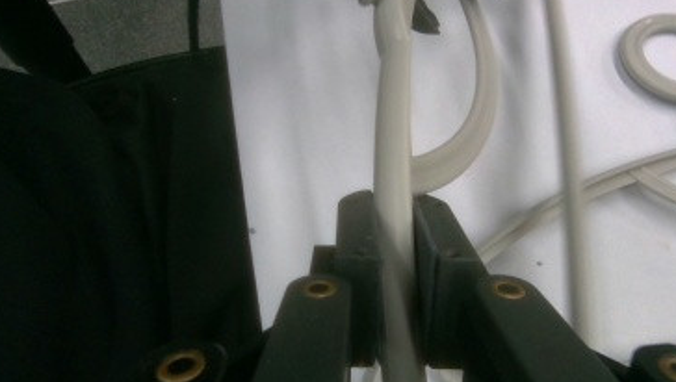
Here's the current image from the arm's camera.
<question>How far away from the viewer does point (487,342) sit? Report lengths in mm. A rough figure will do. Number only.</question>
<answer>61</answer>
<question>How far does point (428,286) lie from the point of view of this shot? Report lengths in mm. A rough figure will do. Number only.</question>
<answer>79</answer>
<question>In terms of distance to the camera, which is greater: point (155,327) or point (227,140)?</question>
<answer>point (227,140)</answer>
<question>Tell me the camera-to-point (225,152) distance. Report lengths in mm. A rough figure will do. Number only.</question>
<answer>303</answer>
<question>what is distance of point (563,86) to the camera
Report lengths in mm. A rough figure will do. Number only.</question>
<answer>224</answer>
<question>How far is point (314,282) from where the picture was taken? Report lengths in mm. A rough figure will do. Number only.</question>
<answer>72</answer>
